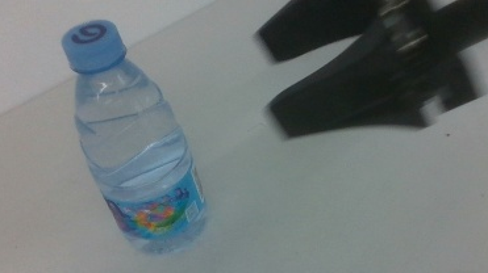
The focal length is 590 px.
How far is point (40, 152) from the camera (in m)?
0.552
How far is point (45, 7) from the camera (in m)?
0.568
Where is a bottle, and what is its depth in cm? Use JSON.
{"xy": [134, 147], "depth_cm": 35.8}
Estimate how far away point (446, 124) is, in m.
0.477
